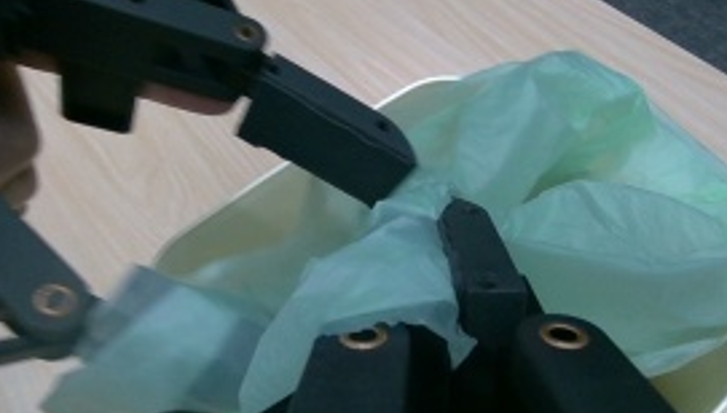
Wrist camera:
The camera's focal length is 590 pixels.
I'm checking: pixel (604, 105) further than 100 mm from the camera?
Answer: yes
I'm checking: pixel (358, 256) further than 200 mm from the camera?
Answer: no
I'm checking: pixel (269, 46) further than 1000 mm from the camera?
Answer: no
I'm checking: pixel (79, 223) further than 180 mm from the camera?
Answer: yes
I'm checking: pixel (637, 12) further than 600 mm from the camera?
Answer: yes
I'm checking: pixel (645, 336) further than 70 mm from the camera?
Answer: yes
